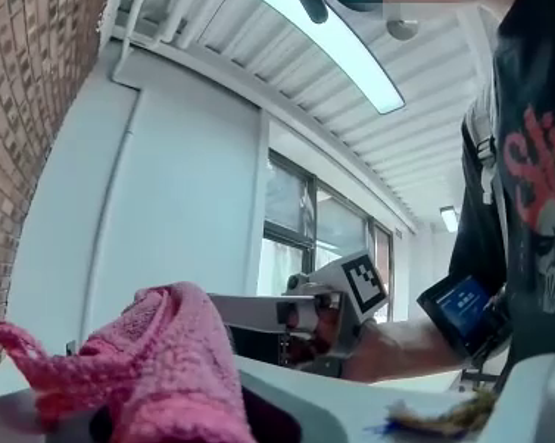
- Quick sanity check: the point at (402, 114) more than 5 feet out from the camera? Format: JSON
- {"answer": true}
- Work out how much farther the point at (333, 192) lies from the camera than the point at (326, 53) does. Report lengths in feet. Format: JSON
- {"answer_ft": 6.1}
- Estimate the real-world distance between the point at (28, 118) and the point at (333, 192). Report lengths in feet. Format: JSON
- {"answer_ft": 10.0}
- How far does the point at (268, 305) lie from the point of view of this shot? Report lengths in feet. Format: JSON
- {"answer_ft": 0.6}
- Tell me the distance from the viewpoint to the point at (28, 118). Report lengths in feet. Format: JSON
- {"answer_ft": 1.4}
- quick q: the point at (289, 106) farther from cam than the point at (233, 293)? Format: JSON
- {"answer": true}
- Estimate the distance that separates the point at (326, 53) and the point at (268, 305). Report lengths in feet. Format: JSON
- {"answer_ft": 4.8}
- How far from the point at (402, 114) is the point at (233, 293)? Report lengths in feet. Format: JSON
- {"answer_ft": 7.5}
